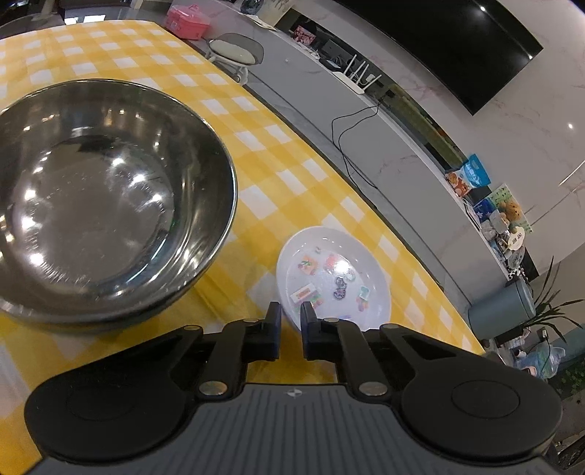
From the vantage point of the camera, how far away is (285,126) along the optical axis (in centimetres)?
32.1

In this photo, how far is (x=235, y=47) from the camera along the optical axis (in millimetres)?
939

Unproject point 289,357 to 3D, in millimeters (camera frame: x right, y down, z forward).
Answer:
(-3, 69, 157)

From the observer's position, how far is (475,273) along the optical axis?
1282mm

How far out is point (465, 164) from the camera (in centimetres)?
124.9

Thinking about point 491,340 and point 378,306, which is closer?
point 378,306

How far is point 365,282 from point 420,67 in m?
1.503

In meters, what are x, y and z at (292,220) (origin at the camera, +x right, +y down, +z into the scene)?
(0.000, -0.020, 0.228)

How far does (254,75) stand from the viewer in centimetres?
136.4

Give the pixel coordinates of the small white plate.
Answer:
(340, 256)

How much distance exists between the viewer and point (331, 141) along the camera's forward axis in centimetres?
136.3

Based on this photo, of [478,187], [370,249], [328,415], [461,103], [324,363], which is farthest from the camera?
[478,187]

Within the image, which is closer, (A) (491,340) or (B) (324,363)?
(B) (324,363)

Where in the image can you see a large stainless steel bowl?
[102, 197]

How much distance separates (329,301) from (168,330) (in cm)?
10.3

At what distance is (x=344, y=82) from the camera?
1191 millimetres

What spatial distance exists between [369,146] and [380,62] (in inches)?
21.14

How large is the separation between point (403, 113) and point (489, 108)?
20.07 inches

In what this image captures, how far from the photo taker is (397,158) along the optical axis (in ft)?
4.074
